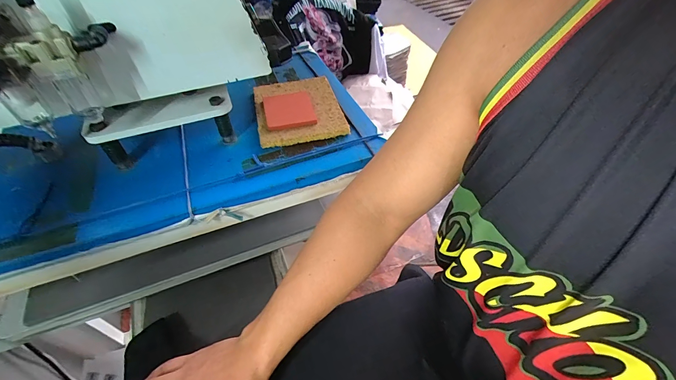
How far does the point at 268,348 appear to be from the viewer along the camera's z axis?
0.341m

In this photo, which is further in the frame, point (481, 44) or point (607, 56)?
point (481, 44)

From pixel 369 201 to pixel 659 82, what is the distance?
0.233 metres

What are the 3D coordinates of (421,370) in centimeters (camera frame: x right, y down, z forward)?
(10.0, 21.7, 37.7)

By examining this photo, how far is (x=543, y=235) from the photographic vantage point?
19.5 centimetres

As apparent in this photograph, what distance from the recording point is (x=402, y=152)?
299mm

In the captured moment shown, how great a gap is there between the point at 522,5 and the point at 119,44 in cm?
39.6

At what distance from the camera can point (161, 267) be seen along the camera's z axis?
47.3 centimetres

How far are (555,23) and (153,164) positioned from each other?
48.8 cm

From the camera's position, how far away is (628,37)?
154 millimetres

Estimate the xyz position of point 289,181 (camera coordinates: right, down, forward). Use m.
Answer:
(-0.066, -0.012, 0.430)

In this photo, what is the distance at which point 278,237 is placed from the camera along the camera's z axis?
0.519 metres

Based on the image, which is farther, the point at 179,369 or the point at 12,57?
the point at 179,369

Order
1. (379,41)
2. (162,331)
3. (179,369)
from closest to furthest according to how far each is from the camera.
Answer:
(179,369) < (162,331) < (379,41)

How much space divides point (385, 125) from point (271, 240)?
0.797 meters

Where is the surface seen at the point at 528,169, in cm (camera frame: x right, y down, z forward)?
(11.7, -1.2, 19.4)

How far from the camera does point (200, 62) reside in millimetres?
429

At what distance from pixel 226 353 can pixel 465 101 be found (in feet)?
1.173

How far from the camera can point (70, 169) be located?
0.449 m

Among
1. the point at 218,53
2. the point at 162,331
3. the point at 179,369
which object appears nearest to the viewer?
the point at 179,369

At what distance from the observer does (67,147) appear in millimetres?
463

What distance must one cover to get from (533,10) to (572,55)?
4.5 cm

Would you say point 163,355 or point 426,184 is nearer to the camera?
point 426,184
